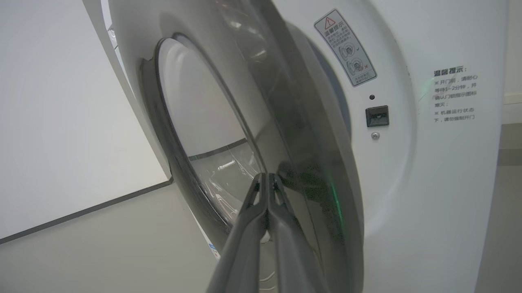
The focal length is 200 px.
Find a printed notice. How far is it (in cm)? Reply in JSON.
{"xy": [332, 27], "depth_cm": 18.5}
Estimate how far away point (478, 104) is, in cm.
13.9
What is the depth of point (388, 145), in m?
0.198
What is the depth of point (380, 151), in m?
0.206
